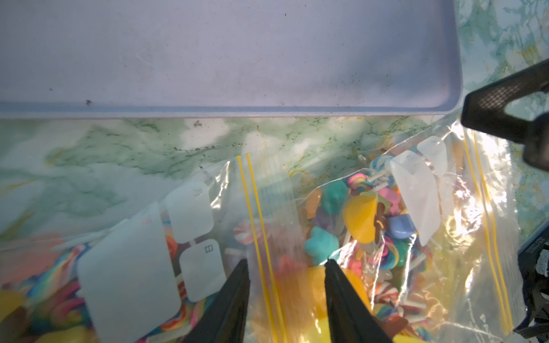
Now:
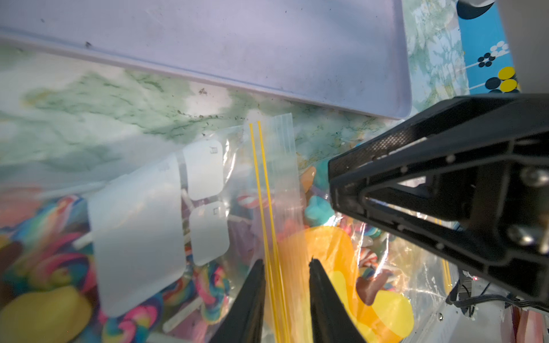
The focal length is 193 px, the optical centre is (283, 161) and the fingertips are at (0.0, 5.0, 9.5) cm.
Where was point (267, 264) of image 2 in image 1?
[265, 301]
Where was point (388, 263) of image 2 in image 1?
[414, 297]
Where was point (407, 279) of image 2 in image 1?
[444, 312]
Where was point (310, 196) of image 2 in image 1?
[312, 227]
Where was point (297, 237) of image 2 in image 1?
[296, 275]
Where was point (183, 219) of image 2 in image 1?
[173, 262]
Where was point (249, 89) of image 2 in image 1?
[244, 114]
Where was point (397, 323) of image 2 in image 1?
out of view
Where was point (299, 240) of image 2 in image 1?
[298, 279]
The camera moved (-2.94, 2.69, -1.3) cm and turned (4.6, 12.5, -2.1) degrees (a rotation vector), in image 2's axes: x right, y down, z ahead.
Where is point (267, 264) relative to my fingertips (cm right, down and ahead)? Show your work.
Same point in image 1: (265, 301)
Lens distortion: small
Corrected for the turn = (265, 301) rotated by (-4.6, -12.5, 2.1) degrees = (212, 333)
Disparity in y = 333 - 264 = 69 px
Pixels from centre = 333 - 161 = 172 px
Depth = (focal length * move down - pixels from centre * move ahead) / disparity = (193 * 2.69 - 172 * (-1.3)) / 69 = (519.17 - (-223.6)) / 69 = 742.77 / 69 = 10.8 cm
Right of the camera ~ -0.9 cm
Down from the camera ~ 5.4 cm
Offset = (right, down, depth) - fingertips = (-0.9, 5.4, 10.8) - (0.0, 5.0, 9.5) = (-0.9, 0.4, 1.3) cm
Between the fingers? maybe
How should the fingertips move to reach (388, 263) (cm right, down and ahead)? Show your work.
Same point in image 1: (414, 297)
Lens distortion: small
Corrected for the turn = (414, 297) rotated by (-4.6, -12.5, 2.1) degrees = (360, 308)
Disparity in y = 308 - 263 = 45 px
Pixels from centre = 308 - 161 = 147 px
Depth = (focal length * move down - pixels from centre * move ahead) / disparity = (193 * 2.69 - 147 * (-1.3)) / 45 = (519.17 - (-191.1)) / 45 = 710.27 / 45 = 15.8 cm
Right of the camera ~ 8.6 cm
Down from the camera ~ 7.8 cm
Offset = (right, down, depth) - fingertips = (8.6, 7.8, 15.8) - (0.0, 5.0, 9.5) = (8.6, 2.8, 6.3) cm
Between the fingers? no
